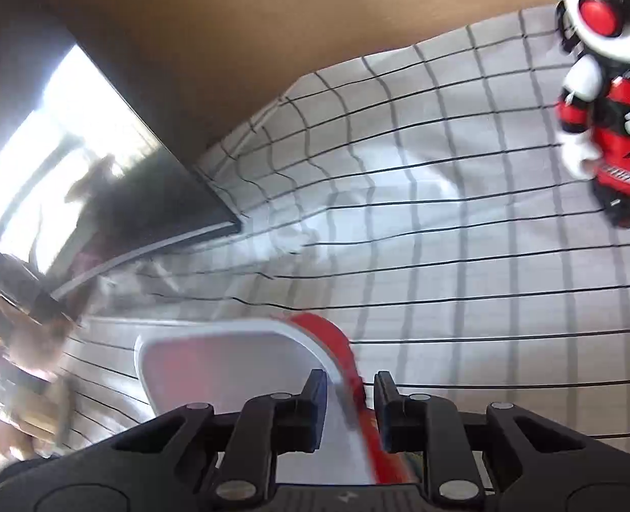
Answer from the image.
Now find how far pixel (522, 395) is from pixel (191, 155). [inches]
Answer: roughly 17.2 in
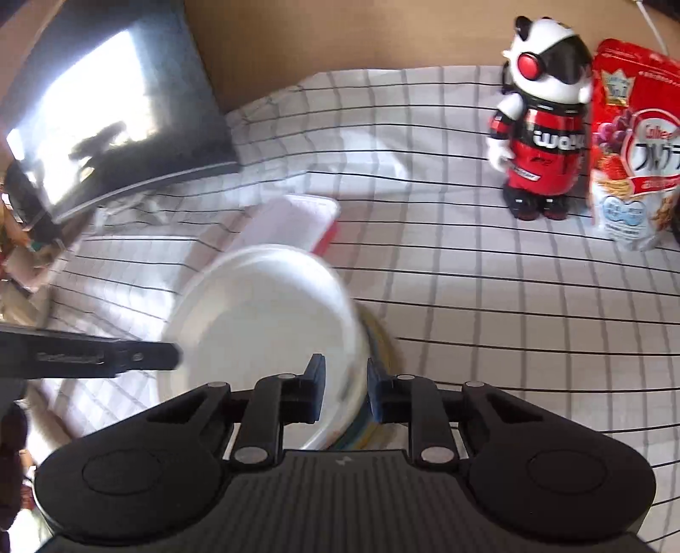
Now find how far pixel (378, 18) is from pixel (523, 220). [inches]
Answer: roughly 12.2 in
